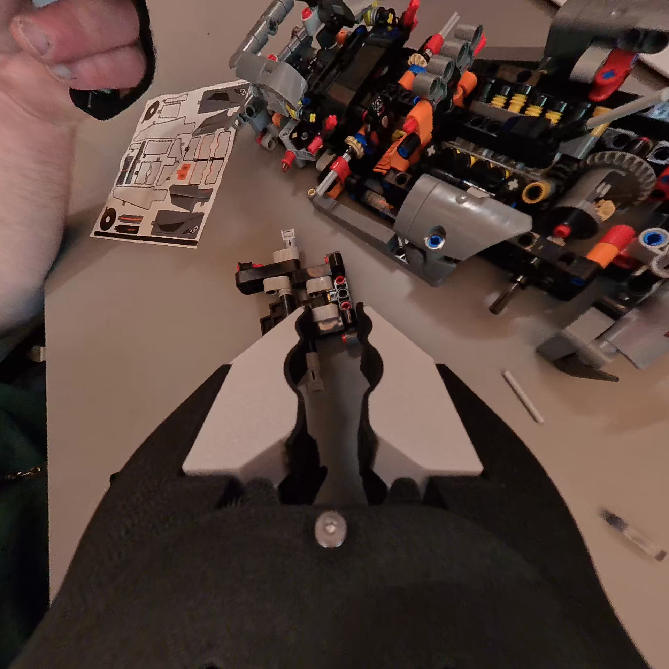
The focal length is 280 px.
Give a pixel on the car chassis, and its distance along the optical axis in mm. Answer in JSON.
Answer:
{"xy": [452, 145], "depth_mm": 129}

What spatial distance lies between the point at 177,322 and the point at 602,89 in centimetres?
26.0

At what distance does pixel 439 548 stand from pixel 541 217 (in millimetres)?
135

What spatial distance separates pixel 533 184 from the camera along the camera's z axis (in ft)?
0.351

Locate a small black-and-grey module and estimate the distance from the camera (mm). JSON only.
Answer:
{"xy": [304, 286], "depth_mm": 157}

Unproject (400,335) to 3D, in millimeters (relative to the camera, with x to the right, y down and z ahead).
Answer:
(25, 0, 108)

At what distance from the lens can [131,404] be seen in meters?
0.210

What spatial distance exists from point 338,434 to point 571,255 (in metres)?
0.129

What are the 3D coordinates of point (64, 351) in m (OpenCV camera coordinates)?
(-0.244, 0.015, 0.254)

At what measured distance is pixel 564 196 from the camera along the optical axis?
0.117 metres

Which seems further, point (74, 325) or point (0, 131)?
point (74, 325)

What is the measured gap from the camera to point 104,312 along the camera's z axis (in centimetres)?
24.7

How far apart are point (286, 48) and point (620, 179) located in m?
0.213

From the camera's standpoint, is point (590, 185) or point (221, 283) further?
point (221, 283)

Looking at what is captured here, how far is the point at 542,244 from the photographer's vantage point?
11.0 cm

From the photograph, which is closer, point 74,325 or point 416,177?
point 416,177

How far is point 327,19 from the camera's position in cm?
16.2

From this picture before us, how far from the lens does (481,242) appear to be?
0.332 feet

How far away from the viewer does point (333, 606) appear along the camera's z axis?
0.041 meters
